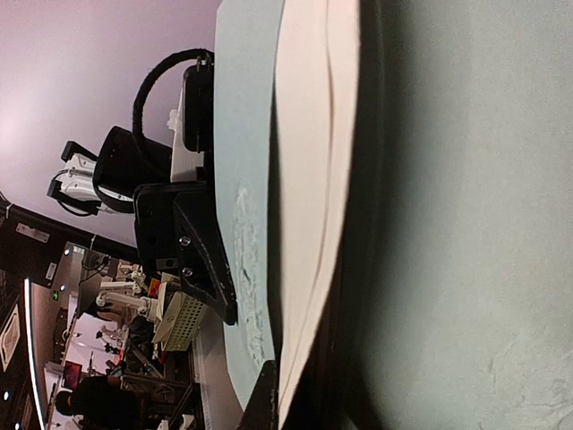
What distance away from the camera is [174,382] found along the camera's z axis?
3002 millimetres

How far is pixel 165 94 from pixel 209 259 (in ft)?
1.841

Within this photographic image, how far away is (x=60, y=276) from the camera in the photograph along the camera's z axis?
728 mm

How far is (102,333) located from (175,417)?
3184mm

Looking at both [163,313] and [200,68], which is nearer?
[200,68]

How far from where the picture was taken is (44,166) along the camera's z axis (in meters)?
0.576

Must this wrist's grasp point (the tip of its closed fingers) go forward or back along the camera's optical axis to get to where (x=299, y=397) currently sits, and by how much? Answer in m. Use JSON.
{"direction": "back", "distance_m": 0.024}

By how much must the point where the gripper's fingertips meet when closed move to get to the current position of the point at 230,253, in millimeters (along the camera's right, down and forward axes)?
(-22, -35, 43)

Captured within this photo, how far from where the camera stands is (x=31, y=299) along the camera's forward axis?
3.683 meters

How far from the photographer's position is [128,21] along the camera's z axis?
0.496 metres

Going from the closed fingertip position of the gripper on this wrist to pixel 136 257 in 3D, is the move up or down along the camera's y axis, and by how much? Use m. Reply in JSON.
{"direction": "down", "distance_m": 0.054}

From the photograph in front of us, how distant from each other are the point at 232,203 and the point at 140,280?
1242 millimetres

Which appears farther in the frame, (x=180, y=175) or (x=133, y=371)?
(x=133, y=371)

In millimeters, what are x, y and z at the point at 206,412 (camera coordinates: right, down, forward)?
(-173, 473, 623)

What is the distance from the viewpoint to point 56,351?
3241 millimetres

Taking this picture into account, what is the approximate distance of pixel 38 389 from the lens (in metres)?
2.582

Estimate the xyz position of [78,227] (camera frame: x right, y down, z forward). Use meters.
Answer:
(-0.503, 0.028, 0.661)

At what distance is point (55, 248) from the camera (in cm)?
74.1

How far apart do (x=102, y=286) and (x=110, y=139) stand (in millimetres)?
1143

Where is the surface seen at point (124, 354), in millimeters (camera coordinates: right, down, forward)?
(-1833, 1657, 3112)

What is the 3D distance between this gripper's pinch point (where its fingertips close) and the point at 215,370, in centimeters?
66.1

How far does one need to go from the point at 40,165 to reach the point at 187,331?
0.627 meters

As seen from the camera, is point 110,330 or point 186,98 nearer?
point 186,98

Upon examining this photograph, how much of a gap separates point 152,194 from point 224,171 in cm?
6.7

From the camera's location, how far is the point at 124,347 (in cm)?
310.1

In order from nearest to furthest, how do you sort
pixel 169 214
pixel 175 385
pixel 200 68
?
pixel 200 68, pixel 169 214, pixel 175 385

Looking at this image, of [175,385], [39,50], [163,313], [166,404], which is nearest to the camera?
[39,50]
